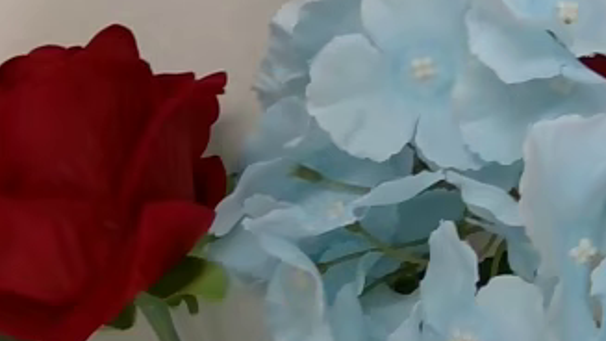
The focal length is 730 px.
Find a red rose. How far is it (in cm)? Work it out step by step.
Location: (65, 191)
Opposite edges: (48, 47), (125, 306)
Apparent size = sqrt((125 - 48)**2 + (306 - 47)**2) = 270 px
Physical size ~ 6.4 cm
Distance from the camera = focal length * physical size / apparent size = 730 * 6.4 / 270 = 17.3 cm
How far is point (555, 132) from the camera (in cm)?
13.6
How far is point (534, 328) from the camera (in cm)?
15.4
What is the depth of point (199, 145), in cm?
19.8
